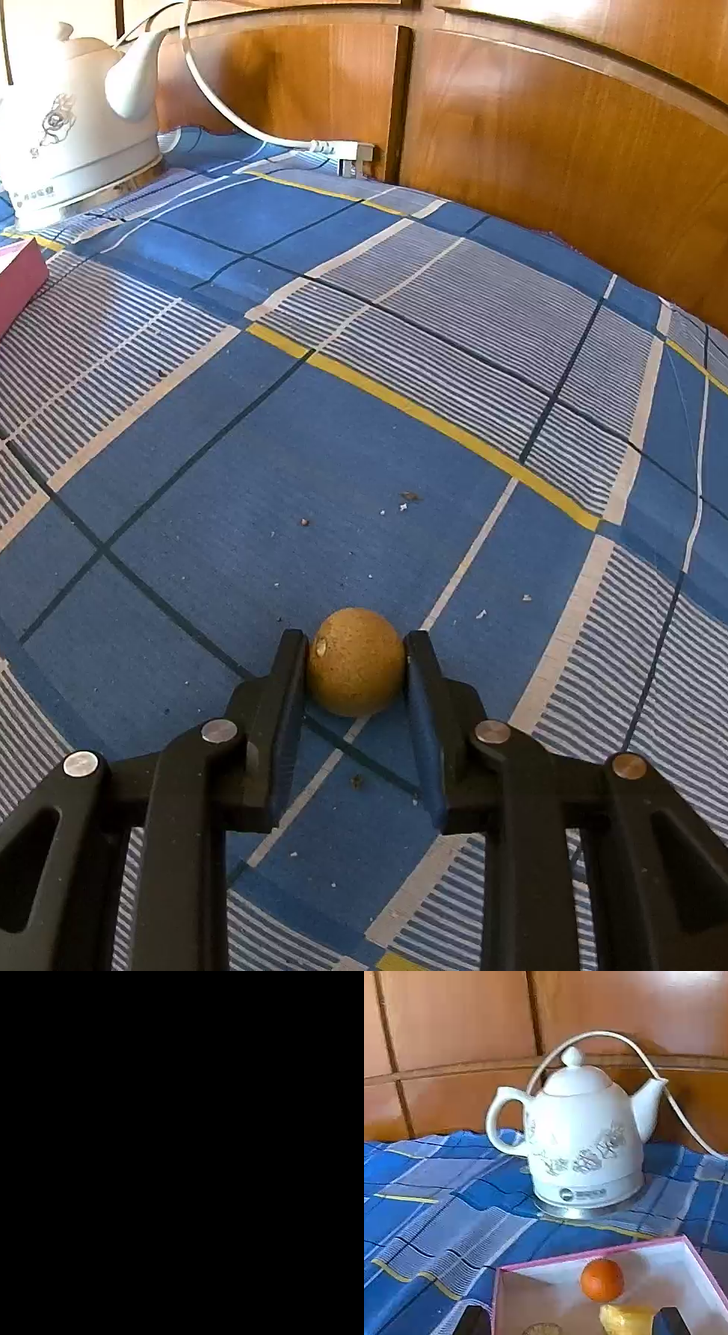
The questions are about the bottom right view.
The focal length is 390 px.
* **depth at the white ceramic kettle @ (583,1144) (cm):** 44
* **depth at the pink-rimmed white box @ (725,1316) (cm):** 26
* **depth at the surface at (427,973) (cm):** 69
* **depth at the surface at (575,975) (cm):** 57
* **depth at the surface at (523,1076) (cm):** 69
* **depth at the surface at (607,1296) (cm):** 32
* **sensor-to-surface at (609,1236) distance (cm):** 42
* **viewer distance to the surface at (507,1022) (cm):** 66
